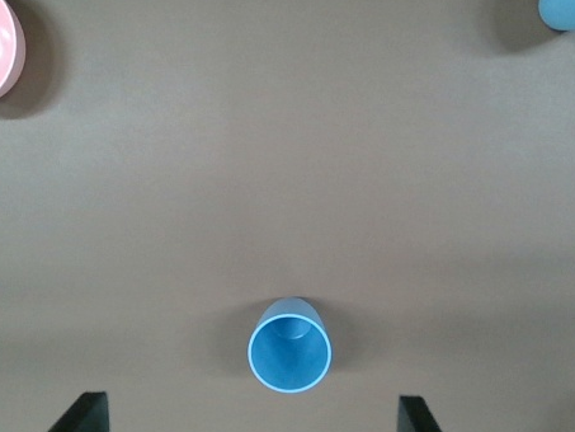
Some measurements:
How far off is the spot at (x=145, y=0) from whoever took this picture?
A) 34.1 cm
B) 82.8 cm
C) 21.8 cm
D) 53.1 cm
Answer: D
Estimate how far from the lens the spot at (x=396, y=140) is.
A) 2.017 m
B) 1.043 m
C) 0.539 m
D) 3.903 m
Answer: C
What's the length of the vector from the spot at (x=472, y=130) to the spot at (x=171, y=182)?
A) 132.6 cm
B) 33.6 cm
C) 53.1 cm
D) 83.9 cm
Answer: B
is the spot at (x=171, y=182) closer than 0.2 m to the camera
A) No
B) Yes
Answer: A
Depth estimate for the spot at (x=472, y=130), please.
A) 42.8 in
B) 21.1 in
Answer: B
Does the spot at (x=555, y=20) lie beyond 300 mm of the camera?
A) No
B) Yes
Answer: B
